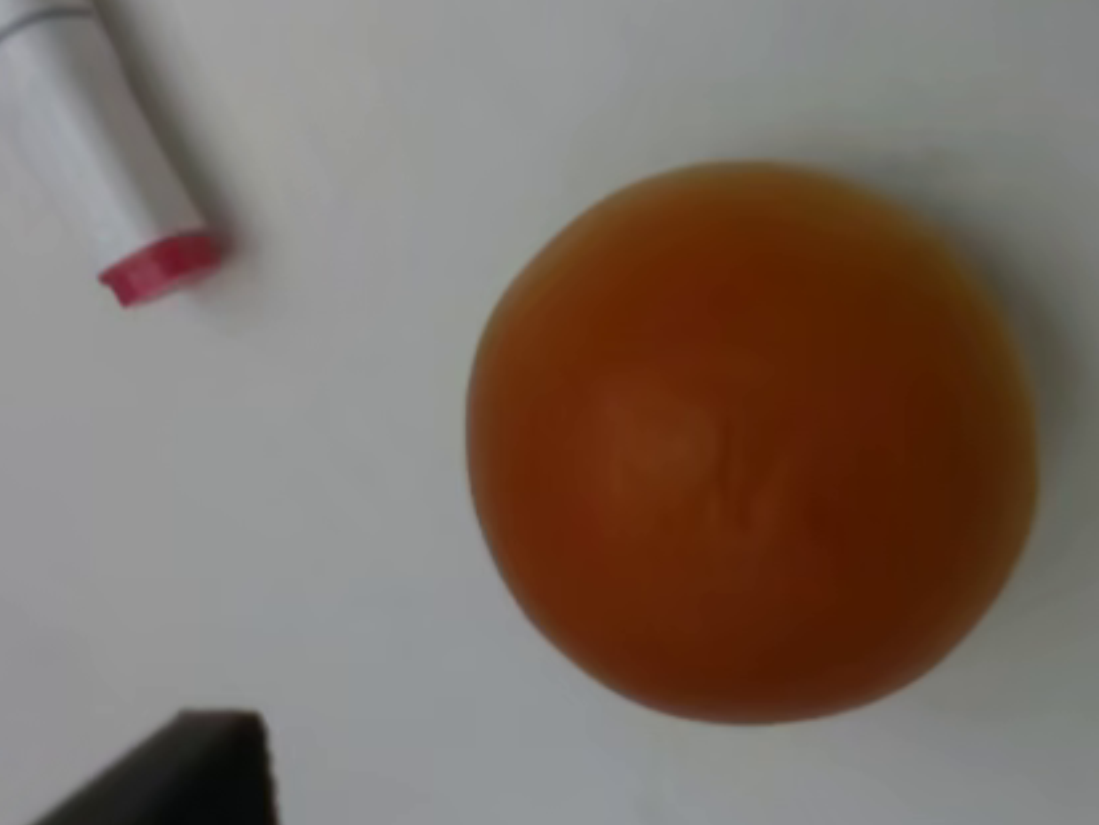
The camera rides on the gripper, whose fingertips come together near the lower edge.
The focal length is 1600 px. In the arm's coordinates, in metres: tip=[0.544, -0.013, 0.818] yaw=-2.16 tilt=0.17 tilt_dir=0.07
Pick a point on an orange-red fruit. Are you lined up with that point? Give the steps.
Orange-red fruit: at (751, 440)
Spot straight below the gripper: (863, 563)
Offset right in the picture ≈ -0.011 m
Offset up in the picture ≈ 0.013 m
Picture right, in the arm's axes = (cos(yaw), sin(yaw)) = (cos(-2.16), sin(-2.16)) = (-0.556, -0.831)
Picture up, in the arm's axes = (-sin(yaw), cos(yaw)) = (0.831, -0.556)
Move = offset right × picture right + offset up × picture up = -0.011 × (-0.556, -0.831) + 0.013 × (0.831, -0.556) = (0.017, 0.002) m
New position = tip + move = (0.544, -0.013) + (0.017, 0.002) = (0.561, -0.011) m
Length of the move = √(0.017² + 0.002²) = 0.017 m
Lined up (within 0.02 m)? 0.017 < 0.02, so yes
